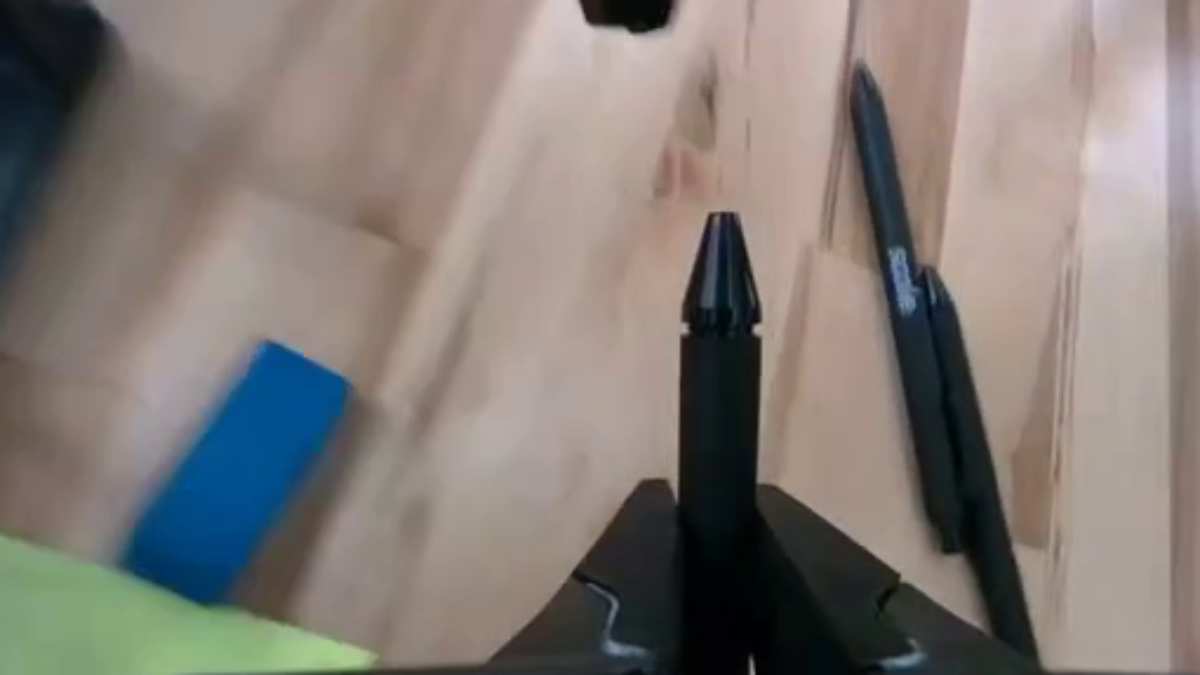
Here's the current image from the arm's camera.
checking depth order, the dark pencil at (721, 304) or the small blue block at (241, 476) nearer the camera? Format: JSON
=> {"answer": "dark pencil"}
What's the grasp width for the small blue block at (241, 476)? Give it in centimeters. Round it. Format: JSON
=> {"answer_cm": 2}
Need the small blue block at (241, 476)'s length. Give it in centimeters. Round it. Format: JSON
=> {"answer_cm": 5}
